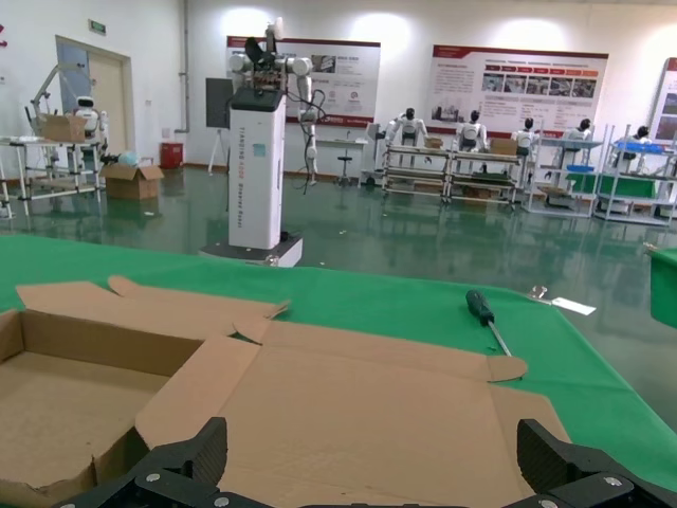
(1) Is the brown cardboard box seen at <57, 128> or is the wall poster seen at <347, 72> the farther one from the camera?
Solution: That's the wall poster.
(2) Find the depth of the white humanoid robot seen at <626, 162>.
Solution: That's 5684mm.
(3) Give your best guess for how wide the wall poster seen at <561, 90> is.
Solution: That'd be about 1156mm.
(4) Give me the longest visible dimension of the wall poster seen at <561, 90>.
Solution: It's 2506mm long.
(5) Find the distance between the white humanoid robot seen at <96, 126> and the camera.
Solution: Approximately 4934mm.
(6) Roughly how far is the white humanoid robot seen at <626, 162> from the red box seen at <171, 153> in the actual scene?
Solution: Looks like 6725mm.
